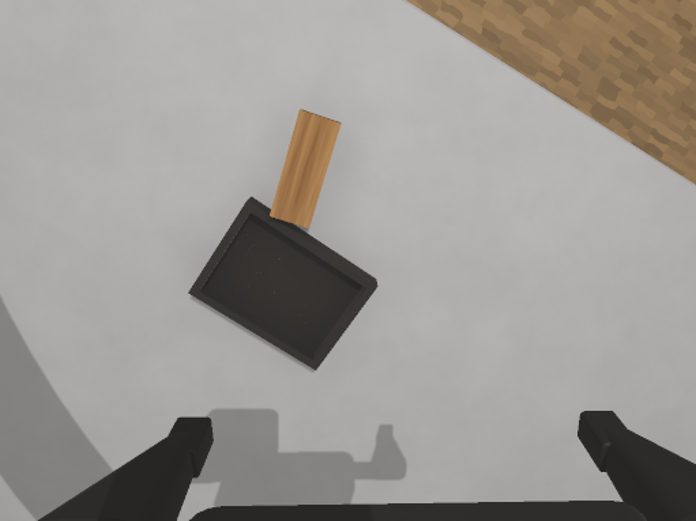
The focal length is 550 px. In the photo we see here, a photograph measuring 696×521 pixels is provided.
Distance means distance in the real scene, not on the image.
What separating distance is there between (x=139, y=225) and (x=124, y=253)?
0.027 meters

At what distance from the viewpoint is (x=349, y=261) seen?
17.62 inches

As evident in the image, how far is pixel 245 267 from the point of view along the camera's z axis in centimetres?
44.8

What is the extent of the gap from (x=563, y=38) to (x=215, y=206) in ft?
3.242

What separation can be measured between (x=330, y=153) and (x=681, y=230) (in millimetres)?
292

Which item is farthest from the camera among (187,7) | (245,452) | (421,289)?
(245,452)

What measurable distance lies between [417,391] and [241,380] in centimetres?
15.3

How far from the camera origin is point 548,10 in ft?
3.731

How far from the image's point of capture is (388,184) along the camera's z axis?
43.5 centimetres

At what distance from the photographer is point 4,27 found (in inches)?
15.94

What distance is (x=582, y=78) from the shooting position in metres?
1.171

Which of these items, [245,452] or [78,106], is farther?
[245,452]

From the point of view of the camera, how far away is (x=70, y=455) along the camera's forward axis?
495mm

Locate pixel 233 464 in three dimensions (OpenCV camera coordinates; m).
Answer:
(-0.104, 0.186, 0.499)

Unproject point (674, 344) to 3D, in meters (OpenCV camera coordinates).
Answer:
(0.283, 0.073, 0.472)

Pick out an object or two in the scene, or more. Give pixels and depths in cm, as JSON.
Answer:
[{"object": "tray", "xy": [283, 284], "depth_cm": 45.2}, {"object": "block", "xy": [305, 167], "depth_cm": 40.0}]

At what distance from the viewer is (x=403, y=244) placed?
1.466 ft

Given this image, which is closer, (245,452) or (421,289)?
(421,289)
